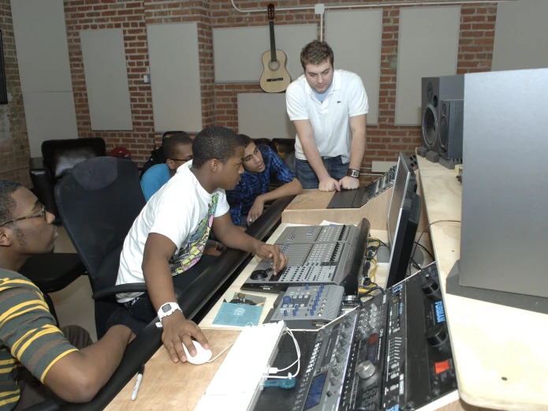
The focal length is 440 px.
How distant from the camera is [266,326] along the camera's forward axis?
3.65 feet

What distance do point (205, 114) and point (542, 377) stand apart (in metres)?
4.75

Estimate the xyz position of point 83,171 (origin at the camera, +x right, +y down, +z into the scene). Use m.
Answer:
(-0.77, -0.14, 1.79)

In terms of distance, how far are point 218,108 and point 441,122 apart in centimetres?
349

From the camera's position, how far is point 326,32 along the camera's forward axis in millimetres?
4614

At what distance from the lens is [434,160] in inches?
85.3

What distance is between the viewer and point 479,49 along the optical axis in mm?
4345

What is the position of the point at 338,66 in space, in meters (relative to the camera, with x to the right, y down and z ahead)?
(0.69, -1.47, 4.61)

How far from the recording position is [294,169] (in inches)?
166

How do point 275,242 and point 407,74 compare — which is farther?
point 407,74

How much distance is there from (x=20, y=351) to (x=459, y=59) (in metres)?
4.58

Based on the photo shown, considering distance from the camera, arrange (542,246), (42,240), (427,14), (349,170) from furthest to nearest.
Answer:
(427,14) > (349,170) > (42,240) > (542,246)

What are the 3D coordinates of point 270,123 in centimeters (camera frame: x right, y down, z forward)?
(-4, -94, 497)

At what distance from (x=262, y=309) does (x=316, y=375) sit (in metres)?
0.43

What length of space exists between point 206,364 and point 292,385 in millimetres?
259

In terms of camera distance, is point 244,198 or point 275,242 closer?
point 275,242

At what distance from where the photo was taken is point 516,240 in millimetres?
697

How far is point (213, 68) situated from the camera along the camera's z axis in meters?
5.12

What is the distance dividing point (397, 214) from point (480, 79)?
0.74 metres

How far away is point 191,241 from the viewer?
1813 millimetres

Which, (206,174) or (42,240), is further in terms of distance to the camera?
(206,174)

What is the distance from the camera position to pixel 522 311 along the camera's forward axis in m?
0.73

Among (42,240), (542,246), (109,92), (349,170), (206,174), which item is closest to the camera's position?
(542,246)
